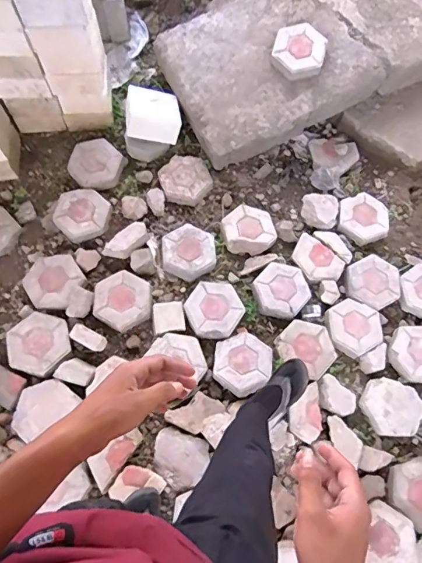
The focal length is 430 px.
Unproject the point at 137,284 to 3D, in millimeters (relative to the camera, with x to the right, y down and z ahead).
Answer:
(-272, 12, 1580)

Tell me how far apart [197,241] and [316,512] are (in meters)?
1.307

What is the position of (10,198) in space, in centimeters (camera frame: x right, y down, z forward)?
(-82.4, -34.1, 175.6)

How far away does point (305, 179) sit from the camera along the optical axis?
1.855 metres

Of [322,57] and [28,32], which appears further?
[322,57]

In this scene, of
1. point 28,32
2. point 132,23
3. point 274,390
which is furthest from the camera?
point 132,23

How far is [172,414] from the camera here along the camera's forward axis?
1.421 meters

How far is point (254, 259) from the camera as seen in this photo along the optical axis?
168.9 centimetres

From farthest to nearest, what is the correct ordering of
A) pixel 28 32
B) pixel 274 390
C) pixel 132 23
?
pixel 132 23 > pixel 28 32 > pixel 274 390

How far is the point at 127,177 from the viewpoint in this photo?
69.01 inches

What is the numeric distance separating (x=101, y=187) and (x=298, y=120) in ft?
2.744

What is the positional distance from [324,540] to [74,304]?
130.8 cm

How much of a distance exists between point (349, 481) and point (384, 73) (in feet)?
5.829

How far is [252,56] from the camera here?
175.5 cm

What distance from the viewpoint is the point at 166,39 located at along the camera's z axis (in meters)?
1.786

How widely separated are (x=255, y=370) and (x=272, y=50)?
4.084 ft

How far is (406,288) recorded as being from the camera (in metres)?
1.656

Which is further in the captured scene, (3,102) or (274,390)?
(3,102)

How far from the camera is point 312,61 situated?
65.60 inches

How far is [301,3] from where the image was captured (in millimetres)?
1785

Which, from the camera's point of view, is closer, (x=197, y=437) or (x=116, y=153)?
(x=197, y=437)

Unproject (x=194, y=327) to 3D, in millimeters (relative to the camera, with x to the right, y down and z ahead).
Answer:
(-60, 165, 1546)

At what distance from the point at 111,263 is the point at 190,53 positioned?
3.066 ft
